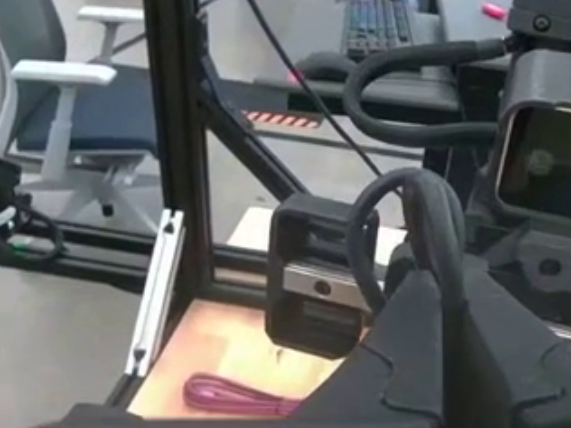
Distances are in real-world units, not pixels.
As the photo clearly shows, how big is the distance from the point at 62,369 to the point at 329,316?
163.1cm

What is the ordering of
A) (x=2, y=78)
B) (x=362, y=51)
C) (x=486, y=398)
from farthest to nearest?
(x=2, y=78), (x=362, y=51), (x=486, y=398)

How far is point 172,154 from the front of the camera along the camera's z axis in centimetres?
54.7

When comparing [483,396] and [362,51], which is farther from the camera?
[362,51]

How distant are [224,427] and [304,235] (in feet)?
0.568

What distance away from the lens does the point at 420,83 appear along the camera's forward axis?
40.28 inches

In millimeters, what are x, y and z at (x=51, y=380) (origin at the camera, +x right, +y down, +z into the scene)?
(-594, 429, 1648)

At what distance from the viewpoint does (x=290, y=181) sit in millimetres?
546

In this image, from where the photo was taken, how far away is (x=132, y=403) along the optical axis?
0.530 m

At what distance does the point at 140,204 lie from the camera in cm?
221.2

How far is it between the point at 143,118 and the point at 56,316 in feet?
2.116

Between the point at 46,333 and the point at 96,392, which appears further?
the point at 46,333

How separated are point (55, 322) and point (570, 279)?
1.843m

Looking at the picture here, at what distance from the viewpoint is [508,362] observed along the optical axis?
0.221 feet

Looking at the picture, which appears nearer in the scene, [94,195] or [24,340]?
[24,340]

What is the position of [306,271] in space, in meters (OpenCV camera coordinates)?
(0.008, 0.020, 0.203)

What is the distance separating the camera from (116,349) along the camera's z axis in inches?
68.54

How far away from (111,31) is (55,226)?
1.652m

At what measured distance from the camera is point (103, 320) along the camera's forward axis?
1.830 metres

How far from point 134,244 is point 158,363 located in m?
0.169

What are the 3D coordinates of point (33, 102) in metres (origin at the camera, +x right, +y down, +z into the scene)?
(-0.709, -0.325, 1.808)

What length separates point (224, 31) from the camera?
430.9cm

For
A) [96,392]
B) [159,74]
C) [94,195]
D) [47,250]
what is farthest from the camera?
[94,195]
